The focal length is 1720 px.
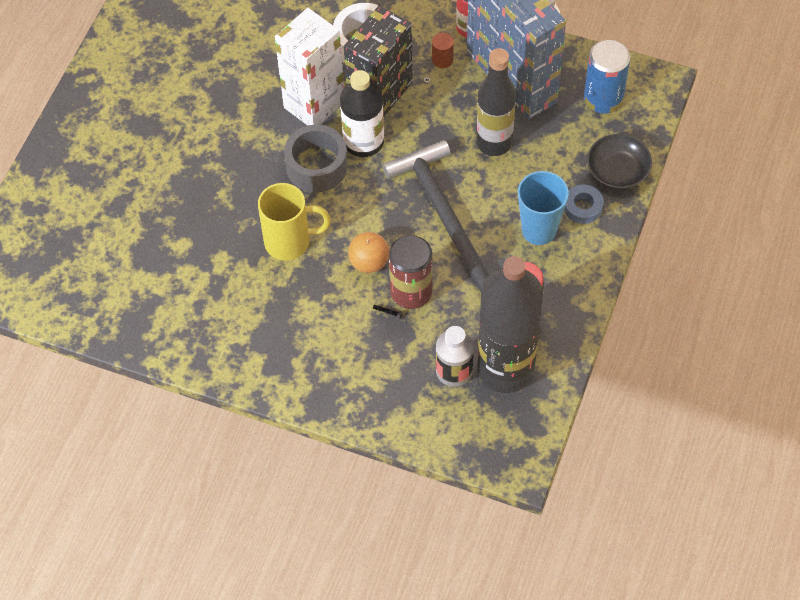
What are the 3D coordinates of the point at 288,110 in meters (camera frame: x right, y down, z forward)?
(-0.187, -0.317, 2.882)

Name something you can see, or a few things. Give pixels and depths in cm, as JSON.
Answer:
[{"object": "bowl", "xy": [619, 161], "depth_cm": 282.0}, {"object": "cup", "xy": [541, 206], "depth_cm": 275.0}]

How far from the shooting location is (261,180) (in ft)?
9.25

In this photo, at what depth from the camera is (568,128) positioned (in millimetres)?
2858

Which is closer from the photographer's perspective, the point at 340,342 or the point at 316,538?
the point at 340,342

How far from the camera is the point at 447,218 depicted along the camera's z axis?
9.017 ft

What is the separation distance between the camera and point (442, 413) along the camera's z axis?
2609 millimetres

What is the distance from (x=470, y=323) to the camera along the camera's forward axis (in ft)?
8.80

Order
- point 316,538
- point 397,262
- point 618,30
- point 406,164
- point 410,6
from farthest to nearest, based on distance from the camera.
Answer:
point 618,30
point 316,538
point 410,6
point 406,164
point 397,262

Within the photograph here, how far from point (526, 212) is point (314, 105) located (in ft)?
1.34

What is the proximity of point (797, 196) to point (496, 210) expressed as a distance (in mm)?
1243

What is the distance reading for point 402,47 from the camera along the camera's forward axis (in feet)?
9.15

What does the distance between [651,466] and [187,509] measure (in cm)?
94.0

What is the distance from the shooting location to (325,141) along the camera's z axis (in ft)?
9.28

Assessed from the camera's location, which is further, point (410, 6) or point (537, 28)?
point (410, 6)

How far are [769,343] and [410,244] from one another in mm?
1273

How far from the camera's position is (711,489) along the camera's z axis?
346.0 cm

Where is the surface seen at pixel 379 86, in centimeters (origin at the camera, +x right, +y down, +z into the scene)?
(-3.3, -34.6, 278.8)
